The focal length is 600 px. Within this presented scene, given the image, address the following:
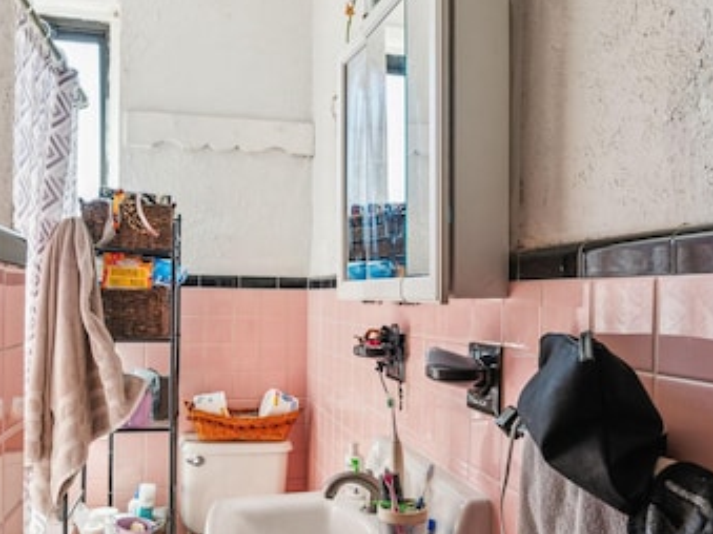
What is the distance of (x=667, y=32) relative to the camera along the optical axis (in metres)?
0.75

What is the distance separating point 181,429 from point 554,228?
174 centimetres

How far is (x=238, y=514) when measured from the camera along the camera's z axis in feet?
4.34

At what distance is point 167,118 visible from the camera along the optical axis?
2.31 metres

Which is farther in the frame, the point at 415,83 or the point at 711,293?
the point at 415,83

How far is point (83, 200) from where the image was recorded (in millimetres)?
1913

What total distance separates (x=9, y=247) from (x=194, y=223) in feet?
5.38

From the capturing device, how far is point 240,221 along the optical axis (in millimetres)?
2417

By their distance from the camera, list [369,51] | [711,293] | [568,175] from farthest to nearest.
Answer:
[369,51], [568,175], [711,293]

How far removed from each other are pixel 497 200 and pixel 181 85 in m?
1.76

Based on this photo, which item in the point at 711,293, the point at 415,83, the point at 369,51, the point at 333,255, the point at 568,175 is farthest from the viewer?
the point at 333,255

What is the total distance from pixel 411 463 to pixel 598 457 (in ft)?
2.55

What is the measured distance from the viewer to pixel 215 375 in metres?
2.31

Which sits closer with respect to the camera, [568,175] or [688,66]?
[688,66]

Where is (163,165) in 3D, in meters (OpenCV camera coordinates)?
(-0.76, -0.39, 2.34)

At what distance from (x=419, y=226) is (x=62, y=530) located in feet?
5.58

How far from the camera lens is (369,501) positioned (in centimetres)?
133

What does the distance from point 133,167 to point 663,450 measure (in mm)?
2138

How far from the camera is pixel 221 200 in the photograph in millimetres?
2400

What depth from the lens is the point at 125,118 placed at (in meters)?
2.29

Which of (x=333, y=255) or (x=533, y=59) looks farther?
(x=333, y=255)

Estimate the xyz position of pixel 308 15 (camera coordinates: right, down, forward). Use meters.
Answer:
(-0.21, -1.04, 2.54)

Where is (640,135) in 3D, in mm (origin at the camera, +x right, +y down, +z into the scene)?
(358, -164, 783)
